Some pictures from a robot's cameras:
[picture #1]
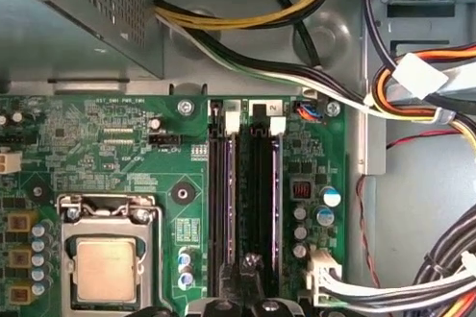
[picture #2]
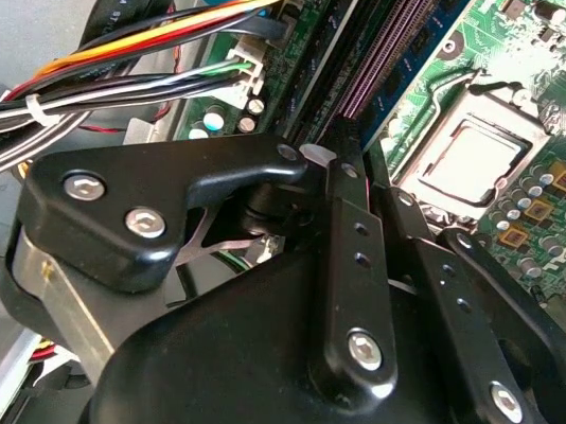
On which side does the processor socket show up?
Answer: Right.
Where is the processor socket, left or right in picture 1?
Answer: Left.
